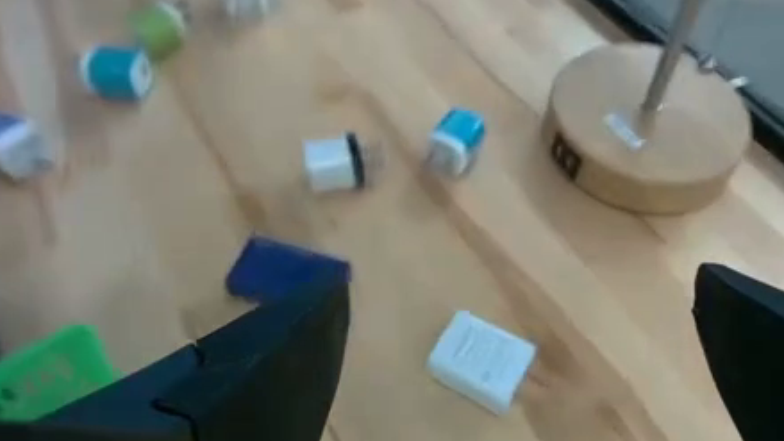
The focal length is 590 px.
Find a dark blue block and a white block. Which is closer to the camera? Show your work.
Dark blue block: pixel (286, 268), depth: about 32.6 cm
White block: pixel (483, 363), depth: about 29.5 cm
Compare the depths: 29.5 < 32.6
Answer: white block
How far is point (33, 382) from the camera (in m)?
0.252
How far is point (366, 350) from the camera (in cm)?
31.8
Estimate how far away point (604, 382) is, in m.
0.318
